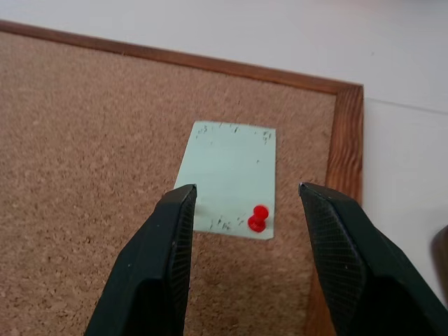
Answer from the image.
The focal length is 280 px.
distance from pixel column 320, row 126 to the red pushpin located at column 259, row 218 is roughly 8.6 cm
The distance from the camera to the red pushpin located at column 259, row 218 comes out to 12.3 cm.
Of pixel column 195, row 321 and pixel column 320, row 126, the more distant from the viewpoint is pixel column 320, row 126.
